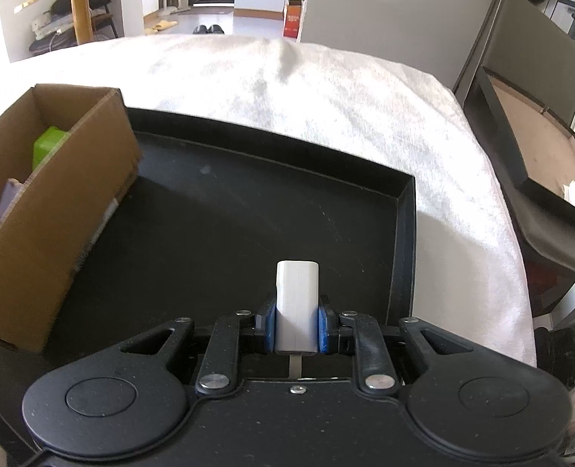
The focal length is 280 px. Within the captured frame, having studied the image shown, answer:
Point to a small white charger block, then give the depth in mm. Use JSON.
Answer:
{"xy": [297, 297], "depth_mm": 114}

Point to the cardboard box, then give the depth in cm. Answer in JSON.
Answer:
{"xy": [64, 196], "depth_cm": 13.3}

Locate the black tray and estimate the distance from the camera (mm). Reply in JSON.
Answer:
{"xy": [407, 218], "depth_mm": 205}

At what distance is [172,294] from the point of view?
0.575 ft

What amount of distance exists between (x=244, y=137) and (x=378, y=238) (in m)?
0.145

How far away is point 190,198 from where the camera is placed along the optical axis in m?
0.220

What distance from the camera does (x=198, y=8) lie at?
206.5 cm

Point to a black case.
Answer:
[535,147]

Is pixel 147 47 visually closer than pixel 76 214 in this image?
No

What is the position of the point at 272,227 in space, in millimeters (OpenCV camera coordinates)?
(-11, -5, 213)

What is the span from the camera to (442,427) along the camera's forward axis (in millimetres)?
37

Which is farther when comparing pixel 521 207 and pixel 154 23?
pixel 154 23

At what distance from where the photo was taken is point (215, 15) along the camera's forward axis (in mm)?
1913

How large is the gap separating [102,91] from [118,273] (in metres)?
0.136

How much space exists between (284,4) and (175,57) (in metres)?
2.117

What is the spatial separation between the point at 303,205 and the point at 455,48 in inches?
56.53

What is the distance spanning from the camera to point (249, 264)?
0.194 metres

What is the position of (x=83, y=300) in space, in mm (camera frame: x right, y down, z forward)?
(-148, 48, 160)

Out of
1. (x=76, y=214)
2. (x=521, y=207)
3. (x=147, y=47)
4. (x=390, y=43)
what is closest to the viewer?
(x=76, y=214)

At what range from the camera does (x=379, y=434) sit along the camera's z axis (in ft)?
0.131

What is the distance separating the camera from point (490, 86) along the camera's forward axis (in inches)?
15.25
